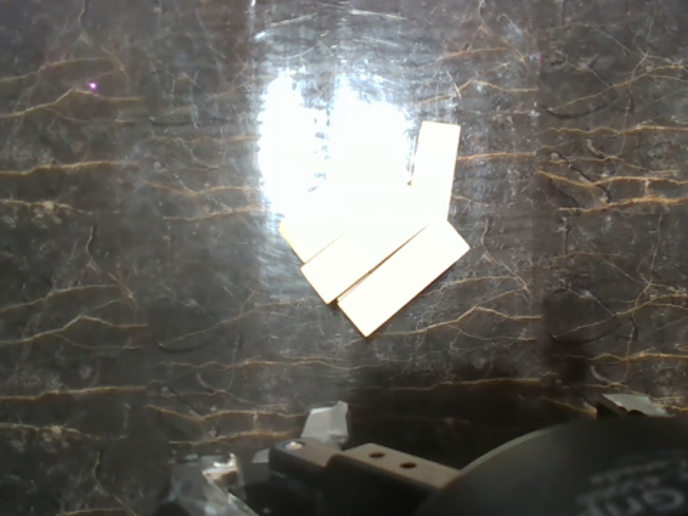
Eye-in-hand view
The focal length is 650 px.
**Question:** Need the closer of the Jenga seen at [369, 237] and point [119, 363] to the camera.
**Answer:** The Jenga seen at [369, 237] is closest.

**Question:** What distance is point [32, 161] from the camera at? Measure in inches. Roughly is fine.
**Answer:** Approximately 17 inches.

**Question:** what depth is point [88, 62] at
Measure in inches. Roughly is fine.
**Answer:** Depth: 17 inches.

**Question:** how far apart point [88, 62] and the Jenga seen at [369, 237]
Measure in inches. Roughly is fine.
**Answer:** Just about 9 inches.

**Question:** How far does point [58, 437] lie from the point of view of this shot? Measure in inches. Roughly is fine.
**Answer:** I'd estimate 17 inches.

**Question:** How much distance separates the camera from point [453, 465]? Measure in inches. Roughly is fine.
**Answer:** Roughly 17 inches from the viewpoint.

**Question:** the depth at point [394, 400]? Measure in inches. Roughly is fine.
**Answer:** Estimated at 17 inches.

